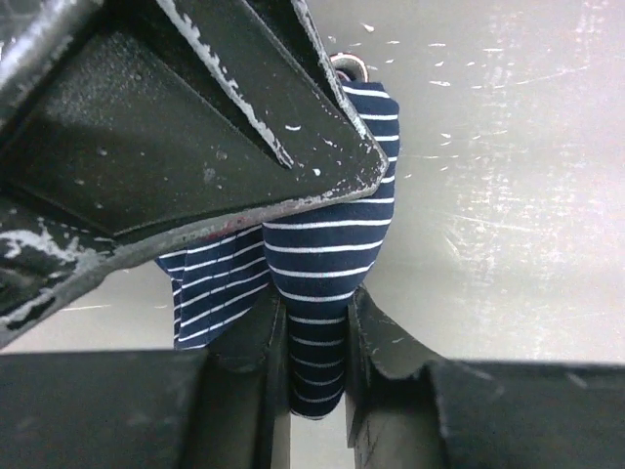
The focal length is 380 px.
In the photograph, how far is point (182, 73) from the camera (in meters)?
0.064

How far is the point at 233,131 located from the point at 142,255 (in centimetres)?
2.9

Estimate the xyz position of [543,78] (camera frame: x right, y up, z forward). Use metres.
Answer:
(0.076, 0.053, 0.127)

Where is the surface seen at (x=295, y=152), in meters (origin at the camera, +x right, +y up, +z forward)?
(-0.005, 0.018, 0.083)

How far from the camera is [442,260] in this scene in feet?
0.478

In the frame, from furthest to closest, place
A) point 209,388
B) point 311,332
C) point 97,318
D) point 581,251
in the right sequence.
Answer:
point 97,318
point 581,251
point 311,332
point 209,388

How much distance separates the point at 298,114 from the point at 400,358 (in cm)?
5.3

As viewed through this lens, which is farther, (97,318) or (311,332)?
(97,318)

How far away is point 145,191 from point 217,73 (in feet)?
0.078

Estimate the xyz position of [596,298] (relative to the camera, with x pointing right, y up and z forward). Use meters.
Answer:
(0.100, -0.023, 0.136)

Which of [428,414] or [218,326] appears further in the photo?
[218,326]

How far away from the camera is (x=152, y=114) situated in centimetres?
6.3

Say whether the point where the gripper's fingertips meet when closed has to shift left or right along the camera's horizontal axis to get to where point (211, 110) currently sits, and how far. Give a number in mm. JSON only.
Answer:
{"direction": "left", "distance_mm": 20}

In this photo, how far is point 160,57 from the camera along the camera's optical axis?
0.062 metres

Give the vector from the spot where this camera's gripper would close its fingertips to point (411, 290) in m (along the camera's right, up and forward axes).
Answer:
(0.036, -0.003, 0.001)

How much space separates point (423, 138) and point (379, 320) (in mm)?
75

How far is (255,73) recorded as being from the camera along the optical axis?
0.234 ft

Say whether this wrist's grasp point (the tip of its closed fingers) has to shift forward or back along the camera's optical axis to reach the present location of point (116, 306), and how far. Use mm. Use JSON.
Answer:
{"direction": "forward", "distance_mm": 35}

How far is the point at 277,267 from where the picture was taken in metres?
0.109

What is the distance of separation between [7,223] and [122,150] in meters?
0.019

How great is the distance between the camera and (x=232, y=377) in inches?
2.07

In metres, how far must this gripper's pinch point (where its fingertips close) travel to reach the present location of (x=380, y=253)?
0.027

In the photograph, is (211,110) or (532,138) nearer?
(211,110)

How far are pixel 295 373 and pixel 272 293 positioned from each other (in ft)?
0.084

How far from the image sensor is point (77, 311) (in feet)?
0.624

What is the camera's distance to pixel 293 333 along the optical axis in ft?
0.374

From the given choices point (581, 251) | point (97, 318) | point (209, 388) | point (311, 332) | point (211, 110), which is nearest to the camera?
point (209, 388)
